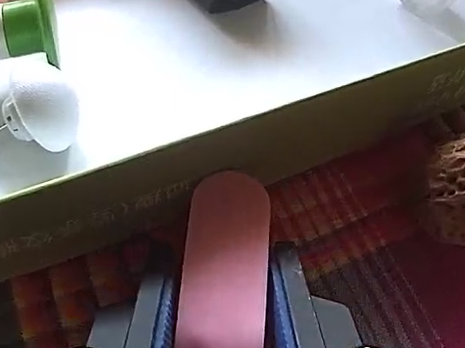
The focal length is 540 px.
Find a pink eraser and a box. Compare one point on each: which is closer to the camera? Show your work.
Pink eraser: pixel (222, 302), depth ≈ 10.2 cm
Box: pixel (266, 67), depth ≈ 17.2 cm
Depths: 10.2 < 17.2
Answer: pink eraser
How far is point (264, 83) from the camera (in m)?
0.168
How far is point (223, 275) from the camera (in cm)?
10.5
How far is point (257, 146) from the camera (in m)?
0.123
